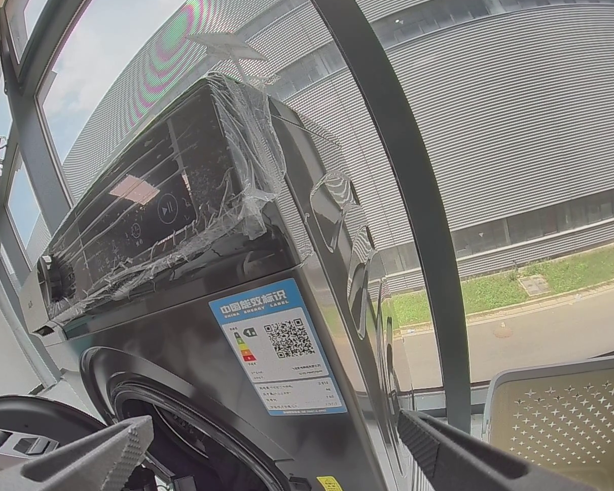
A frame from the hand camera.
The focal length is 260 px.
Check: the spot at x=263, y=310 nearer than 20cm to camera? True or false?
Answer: True
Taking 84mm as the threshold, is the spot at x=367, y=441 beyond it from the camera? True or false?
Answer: True
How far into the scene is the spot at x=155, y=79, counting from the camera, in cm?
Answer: Approx. 75.6cm
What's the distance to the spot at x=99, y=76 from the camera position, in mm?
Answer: Approx. 850mm
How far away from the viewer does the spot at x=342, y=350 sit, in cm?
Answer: Approx. 16.8cm
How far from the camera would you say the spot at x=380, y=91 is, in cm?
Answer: Approx. 45.1cm
